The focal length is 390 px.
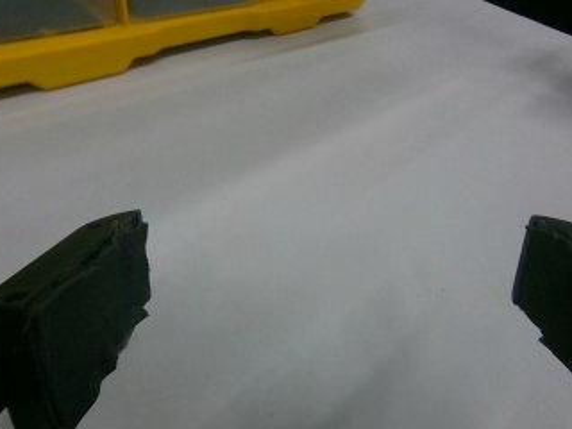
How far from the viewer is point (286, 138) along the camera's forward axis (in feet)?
0.79

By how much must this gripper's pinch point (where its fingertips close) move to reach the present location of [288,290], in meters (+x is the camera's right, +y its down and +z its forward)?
(-0.011, 0.025, 0.054)

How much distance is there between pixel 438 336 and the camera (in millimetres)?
164

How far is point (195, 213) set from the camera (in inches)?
7.42

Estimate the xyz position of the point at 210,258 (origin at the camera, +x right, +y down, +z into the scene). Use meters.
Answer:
(-0.033, 0.019, 0.173)

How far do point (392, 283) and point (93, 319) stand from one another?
139 millimetres

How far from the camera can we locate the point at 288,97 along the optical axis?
10.79 inches

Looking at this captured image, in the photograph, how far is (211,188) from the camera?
201 mm

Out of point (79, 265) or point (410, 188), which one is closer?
point (79, 265)

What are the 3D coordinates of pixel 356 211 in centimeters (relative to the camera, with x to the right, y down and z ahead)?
(3.8, -0.1, 20.7)

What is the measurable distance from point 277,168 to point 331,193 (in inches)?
1.32

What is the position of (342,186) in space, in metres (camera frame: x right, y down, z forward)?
(0.032, -0.016, 0.219)

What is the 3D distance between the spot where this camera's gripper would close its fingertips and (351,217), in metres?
0.09

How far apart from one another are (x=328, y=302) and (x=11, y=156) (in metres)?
0.17

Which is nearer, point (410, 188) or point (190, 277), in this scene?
point (190, 277)

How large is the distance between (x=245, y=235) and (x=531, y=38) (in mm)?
466

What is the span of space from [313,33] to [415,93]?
4.60 inches

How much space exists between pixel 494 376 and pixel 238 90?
224 mm

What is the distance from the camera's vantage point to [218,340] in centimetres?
14.8

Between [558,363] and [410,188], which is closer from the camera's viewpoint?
[558,363]

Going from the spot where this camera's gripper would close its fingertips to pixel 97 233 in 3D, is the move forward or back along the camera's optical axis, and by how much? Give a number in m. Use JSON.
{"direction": "back", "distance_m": 0.038}

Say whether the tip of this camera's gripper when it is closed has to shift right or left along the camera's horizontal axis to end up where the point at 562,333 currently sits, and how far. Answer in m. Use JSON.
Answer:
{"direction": "right", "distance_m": 0.044}

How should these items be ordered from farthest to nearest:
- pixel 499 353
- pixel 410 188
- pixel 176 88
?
pixel 176 88
pixel 410 188
pixel 499 353

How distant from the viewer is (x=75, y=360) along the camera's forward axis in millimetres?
62

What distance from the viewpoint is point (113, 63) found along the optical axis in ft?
0.82

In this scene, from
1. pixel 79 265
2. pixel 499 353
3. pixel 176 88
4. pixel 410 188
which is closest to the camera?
pixel 79 265

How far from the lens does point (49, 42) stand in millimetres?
226
